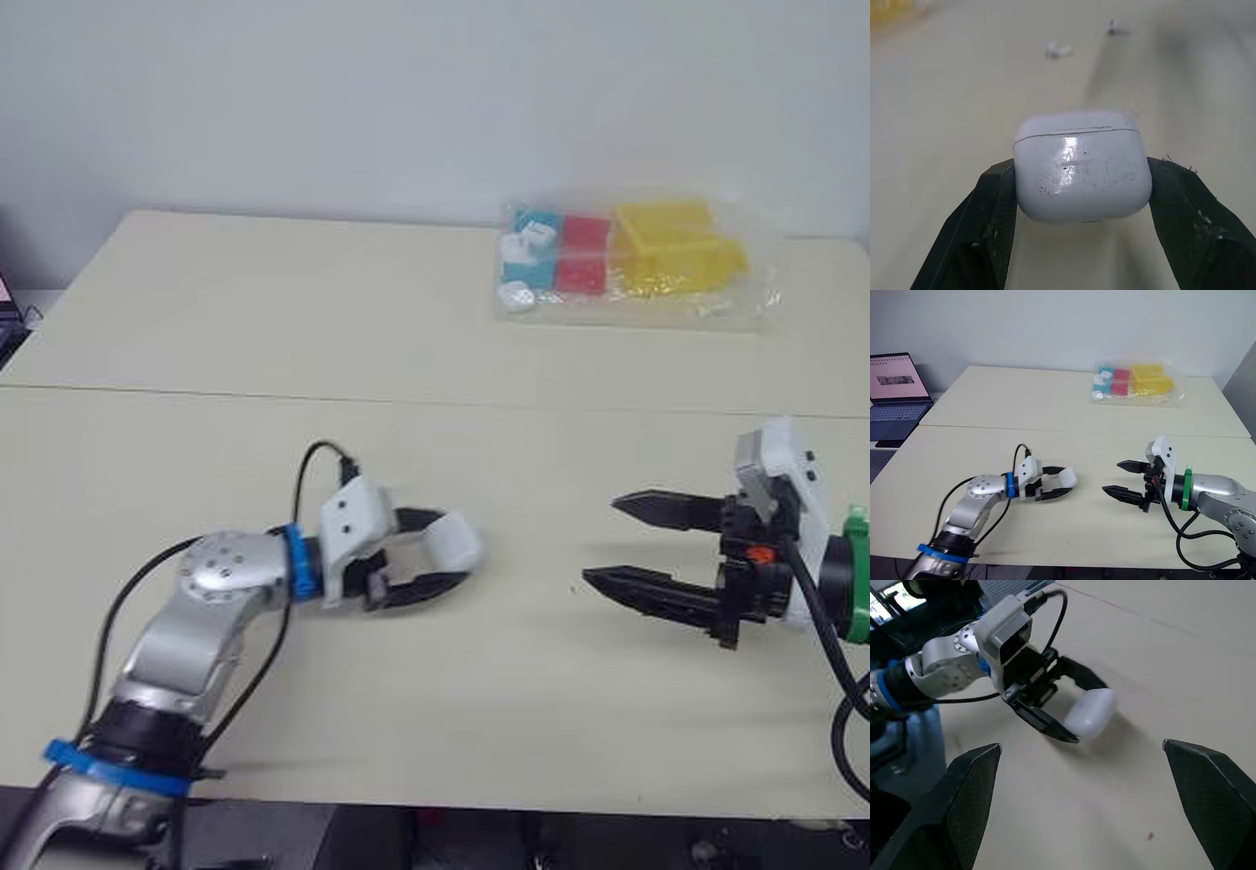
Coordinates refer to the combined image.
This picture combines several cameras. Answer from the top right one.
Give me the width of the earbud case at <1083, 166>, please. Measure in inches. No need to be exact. Approximately 2 inches.
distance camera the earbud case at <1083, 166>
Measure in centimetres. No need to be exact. Approximately 8 centimetres.
